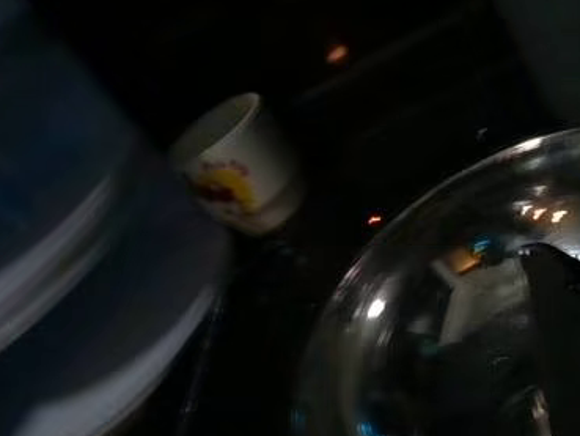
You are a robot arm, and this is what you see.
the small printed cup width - 0.07 m
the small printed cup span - 0.11 m
